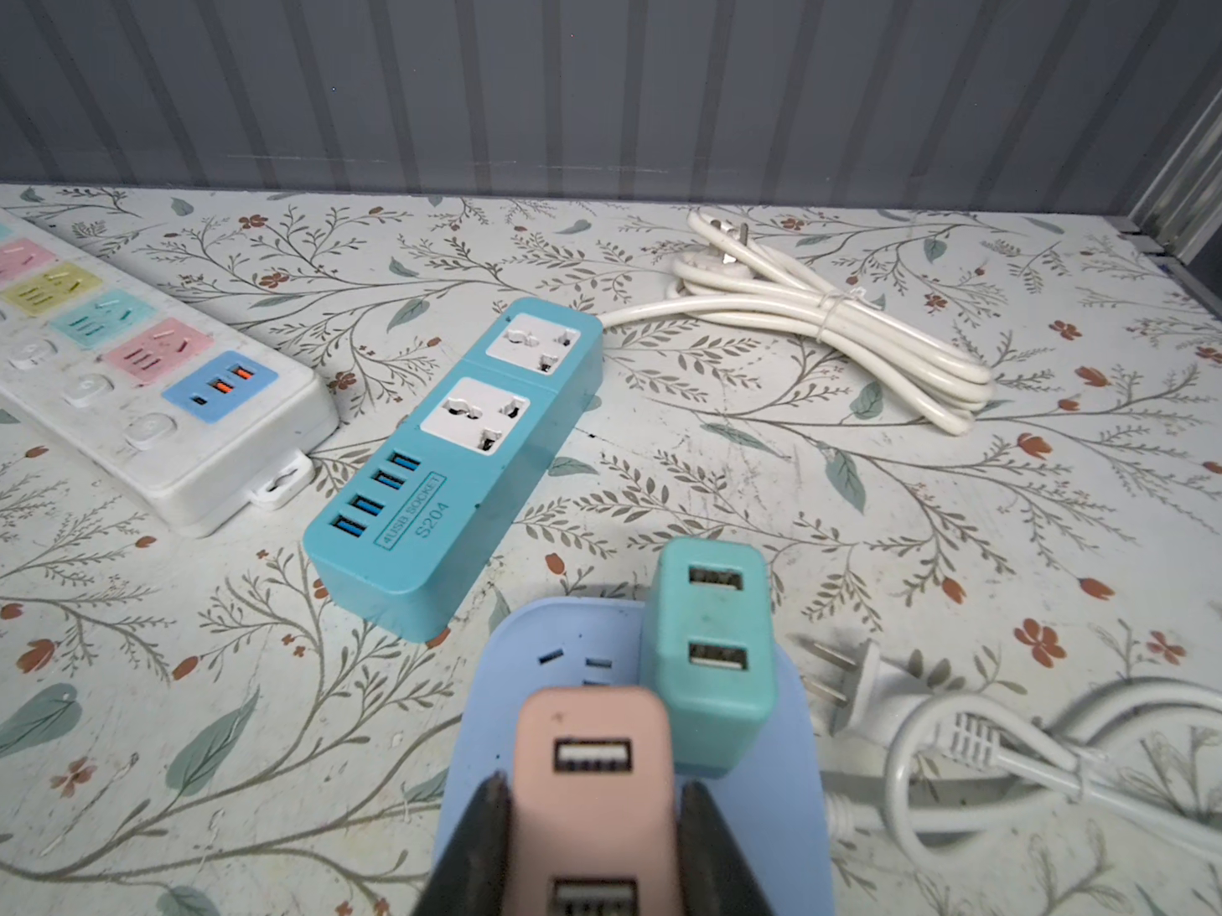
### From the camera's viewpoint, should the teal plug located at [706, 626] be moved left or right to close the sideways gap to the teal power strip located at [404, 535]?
left

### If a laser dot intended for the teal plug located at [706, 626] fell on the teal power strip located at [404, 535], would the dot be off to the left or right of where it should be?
left

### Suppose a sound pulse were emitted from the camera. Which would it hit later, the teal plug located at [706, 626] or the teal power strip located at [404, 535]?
the teal power strip

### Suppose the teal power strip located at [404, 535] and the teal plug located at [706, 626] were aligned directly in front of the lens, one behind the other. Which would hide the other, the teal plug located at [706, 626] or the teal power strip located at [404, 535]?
the teal plug

